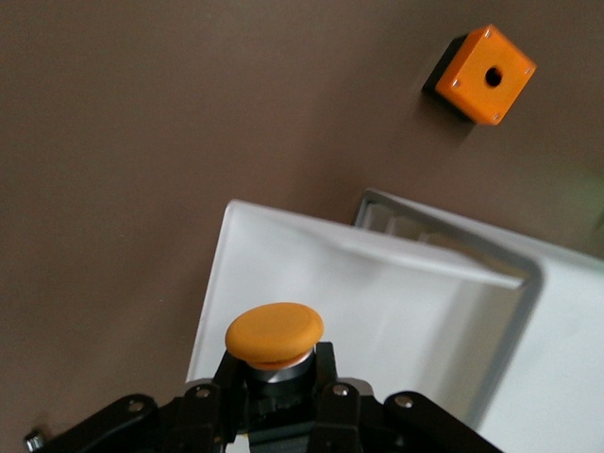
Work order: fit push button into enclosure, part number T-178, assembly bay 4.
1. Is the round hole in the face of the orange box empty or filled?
The round hole is empty.
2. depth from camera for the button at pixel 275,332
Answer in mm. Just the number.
138
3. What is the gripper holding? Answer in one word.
Button
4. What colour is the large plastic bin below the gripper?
The large plastic bin is white.
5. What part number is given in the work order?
The part number is T-178.
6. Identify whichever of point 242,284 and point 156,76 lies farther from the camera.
point 156,76
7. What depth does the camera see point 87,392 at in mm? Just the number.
484
